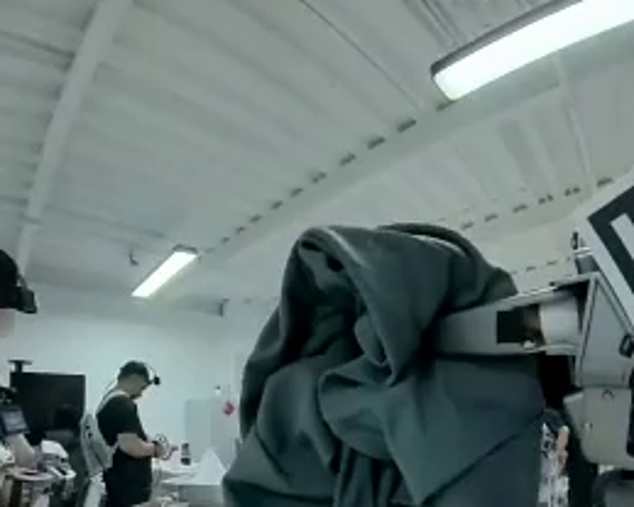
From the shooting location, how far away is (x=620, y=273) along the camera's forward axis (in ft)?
0.48

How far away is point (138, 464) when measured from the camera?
1.49m

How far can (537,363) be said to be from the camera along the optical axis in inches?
7.38

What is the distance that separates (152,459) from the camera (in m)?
1.54

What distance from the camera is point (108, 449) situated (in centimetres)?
150.1

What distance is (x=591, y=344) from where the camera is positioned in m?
0.15
